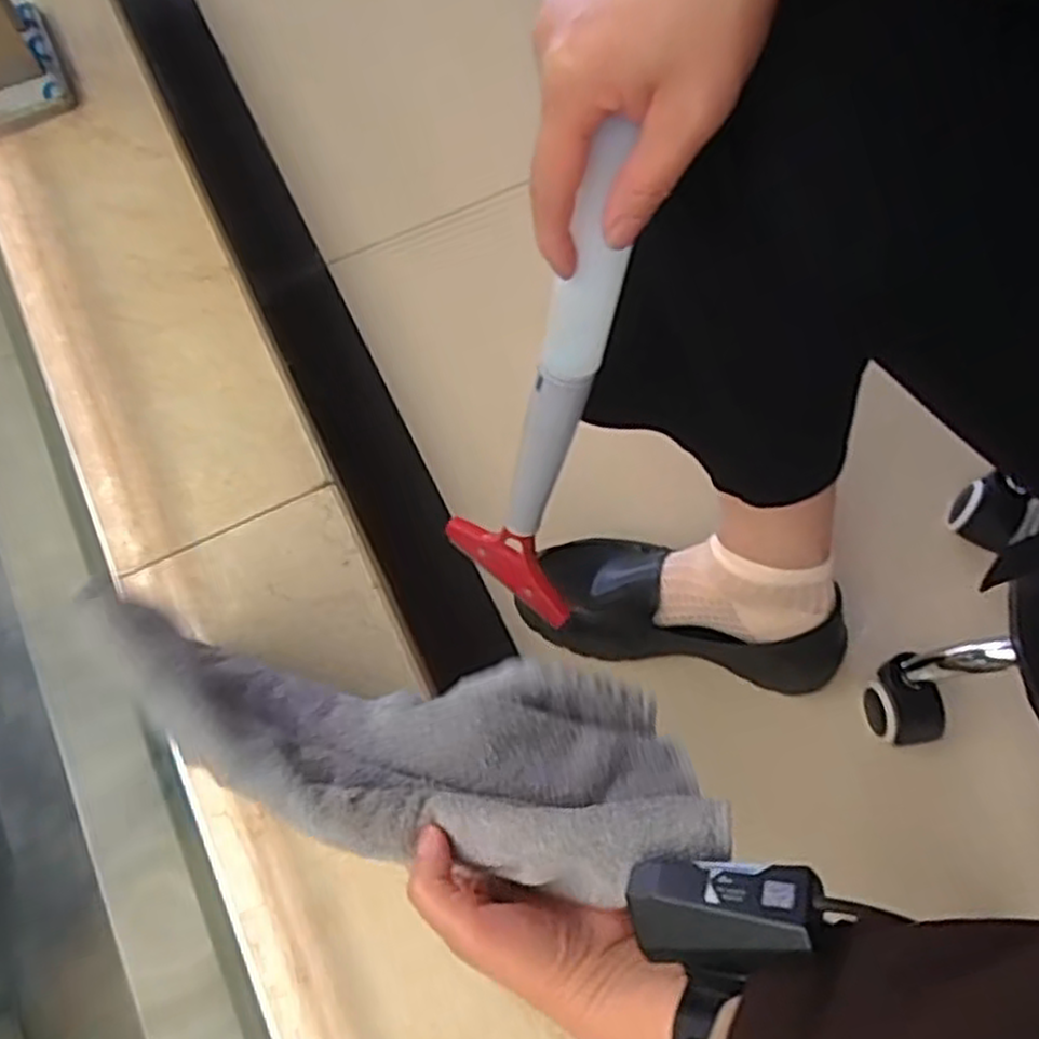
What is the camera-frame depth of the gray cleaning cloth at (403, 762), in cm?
42.9
